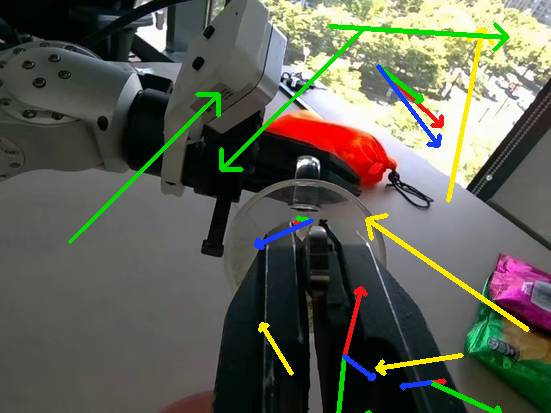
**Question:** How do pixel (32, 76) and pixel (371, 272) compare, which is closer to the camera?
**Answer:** Pixel (371, 272)

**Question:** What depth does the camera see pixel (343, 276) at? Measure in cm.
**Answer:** 7.1 cm

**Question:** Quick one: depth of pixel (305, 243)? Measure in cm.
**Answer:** 7.8 cm

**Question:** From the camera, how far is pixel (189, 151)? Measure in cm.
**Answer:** 18.7 cm

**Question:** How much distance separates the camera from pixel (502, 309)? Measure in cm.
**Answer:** 34.7 cm

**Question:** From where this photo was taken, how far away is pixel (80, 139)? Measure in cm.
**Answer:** 18.4 cm

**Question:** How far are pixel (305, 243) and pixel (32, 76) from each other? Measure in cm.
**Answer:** 17.8 cm

